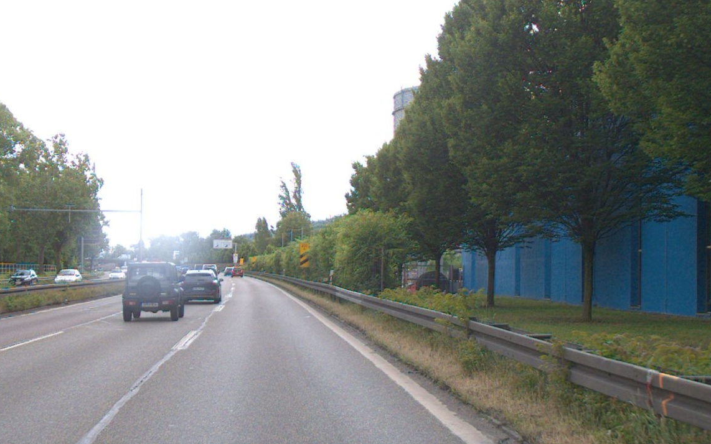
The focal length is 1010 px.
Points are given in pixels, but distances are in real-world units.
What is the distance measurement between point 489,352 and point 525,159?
17.7 metres

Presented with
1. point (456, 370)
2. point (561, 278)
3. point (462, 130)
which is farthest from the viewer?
point (561, 278)

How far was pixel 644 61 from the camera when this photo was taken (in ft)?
62.7

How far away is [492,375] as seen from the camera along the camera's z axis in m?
12.0

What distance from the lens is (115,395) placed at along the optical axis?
38.9 feet

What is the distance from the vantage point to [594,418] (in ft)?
29.0

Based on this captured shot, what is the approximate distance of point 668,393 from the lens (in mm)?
7551

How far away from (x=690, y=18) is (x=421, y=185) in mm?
25902

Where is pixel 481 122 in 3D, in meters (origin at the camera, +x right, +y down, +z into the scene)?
(3.81, -2.89, 30.90)

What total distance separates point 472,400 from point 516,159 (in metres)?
19.7

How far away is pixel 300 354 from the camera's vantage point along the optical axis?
1755cm

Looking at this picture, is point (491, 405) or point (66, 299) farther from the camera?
point (66, 299)

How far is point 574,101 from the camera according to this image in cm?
2897

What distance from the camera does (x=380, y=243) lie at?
32.2 meters

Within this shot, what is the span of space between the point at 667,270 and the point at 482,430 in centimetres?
3170

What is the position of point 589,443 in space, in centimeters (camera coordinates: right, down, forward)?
(186, 168, 806)

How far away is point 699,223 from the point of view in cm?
3680

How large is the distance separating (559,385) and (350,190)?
62.0 meters

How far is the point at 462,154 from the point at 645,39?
1400 cm

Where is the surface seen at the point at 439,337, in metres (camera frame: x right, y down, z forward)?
(1.33, 1.75, 15.98)

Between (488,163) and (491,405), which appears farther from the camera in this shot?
(488,163)

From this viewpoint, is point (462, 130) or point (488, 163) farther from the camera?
point (462, 130)

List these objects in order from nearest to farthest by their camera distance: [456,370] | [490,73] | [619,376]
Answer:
[619,376], [456,370], [490,73]
